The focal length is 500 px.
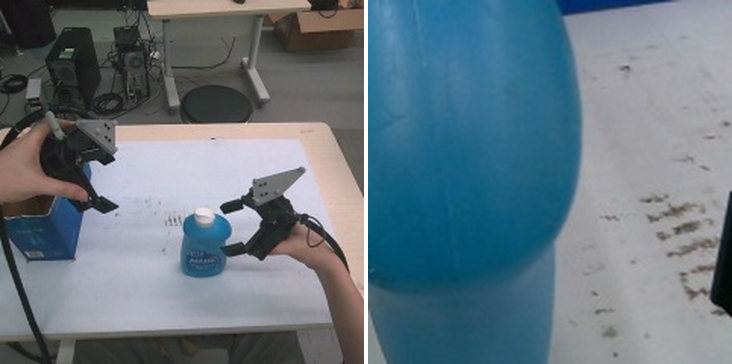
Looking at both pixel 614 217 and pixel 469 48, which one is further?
pixel 614 217

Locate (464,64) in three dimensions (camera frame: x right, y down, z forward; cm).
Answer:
(-1.3, -1.7, 7.2)

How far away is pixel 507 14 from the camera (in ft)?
0.252

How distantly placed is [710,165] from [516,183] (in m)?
0.235

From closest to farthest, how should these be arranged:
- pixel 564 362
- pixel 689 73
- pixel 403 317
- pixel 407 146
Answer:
1. pixel 407 146
2. pixel 403 317
3. pixel 564 362
4. pixel 689 73

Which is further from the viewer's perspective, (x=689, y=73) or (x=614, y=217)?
(x=689, y=73)

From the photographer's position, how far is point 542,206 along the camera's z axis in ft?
0.274

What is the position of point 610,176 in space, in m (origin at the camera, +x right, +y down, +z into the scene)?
(0.031, -0.003, 0.285)

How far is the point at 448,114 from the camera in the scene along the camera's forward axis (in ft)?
0.237

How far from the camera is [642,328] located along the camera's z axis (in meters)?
0.225

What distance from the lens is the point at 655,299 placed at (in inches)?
9.26

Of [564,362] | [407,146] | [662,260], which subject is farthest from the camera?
[662,260]

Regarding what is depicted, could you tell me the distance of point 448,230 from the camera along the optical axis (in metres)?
0.077

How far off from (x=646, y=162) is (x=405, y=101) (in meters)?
0.235

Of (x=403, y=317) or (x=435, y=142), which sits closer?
(x=435, y=142)

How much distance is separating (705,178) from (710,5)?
19.0cm

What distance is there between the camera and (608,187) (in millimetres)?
280

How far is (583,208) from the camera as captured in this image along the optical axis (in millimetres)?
269

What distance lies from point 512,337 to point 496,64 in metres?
0.061

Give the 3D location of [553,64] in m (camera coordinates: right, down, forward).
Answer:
(0.000, -0.019, 0.082)

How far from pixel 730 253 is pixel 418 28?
71mm

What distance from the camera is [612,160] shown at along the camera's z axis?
29.5 cm

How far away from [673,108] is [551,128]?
0.260m
